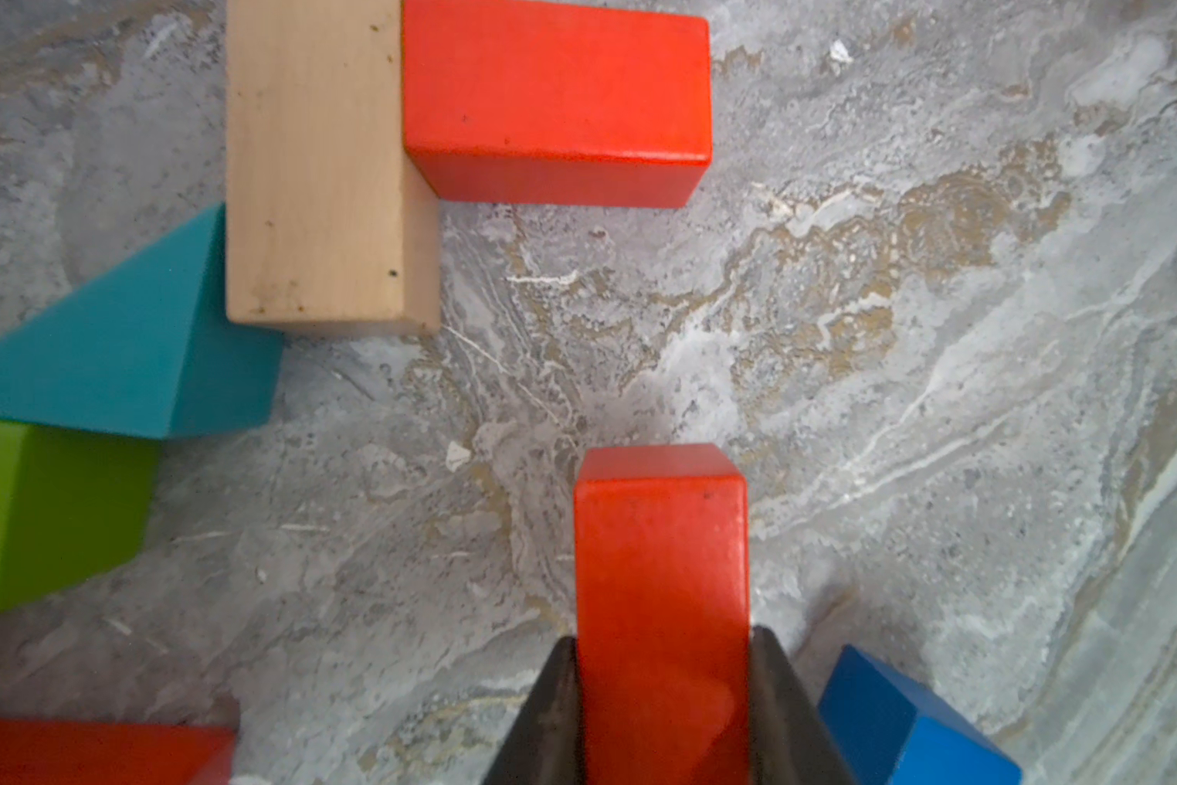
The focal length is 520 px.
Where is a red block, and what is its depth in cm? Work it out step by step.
Location: (659, 500)
Edges: (578, 630), (749, 627)
Span in pixels = √((749 - 578)² + (630 - 627)²) = 171 px
Actual span ≈ 2.8 cm
Depth = focal length × actual span / span in pixels = 520 × 2.8 / 171 = 8.5 cm
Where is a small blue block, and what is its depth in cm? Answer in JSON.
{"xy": [921, 758], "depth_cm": 10.8}
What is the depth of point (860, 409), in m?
0.139
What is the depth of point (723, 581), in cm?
8.4
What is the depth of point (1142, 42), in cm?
16.0
